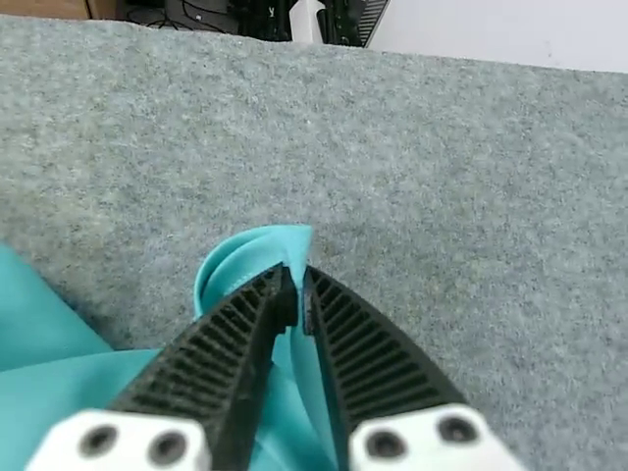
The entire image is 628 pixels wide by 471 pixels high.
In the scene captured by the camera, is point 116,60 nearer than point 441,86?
Yes

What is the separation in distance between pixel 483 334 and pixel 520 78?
18.3cm

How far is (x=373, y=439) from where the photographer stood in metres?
0.075

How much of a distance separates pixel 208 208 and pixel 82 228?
5.6 centimetres

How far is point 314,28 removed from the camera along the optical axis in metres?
1.035

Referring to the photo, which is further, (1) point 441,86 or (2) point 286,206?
(1) point 441,86

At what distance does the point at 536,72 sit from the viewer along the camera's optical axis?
313 millimetres

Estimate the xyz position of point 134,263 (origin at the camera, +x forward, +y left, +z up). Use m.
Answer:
(0.202, 0.078, -0.016)

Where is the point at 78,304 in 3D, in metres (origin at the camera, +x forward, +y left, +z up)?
(0.190, 0.097, -0.032)

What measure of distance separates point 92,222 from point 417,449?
0.591 ft

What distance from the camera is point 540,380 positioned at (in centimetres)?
22.5

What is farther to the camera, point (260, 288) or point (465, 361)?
point (465, 361)

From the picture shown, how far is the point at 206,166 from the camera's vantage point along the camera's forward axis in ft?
0.751

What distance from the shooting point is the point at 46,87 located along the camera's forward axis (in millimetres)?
227

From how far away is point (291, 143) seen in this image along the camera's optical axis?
246 millimetres

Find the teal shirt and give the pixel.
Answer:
[246, 259]

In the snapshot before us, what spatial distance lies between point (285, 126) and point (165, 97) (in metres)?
0.065

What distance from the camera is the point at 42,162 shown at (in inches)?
8.32
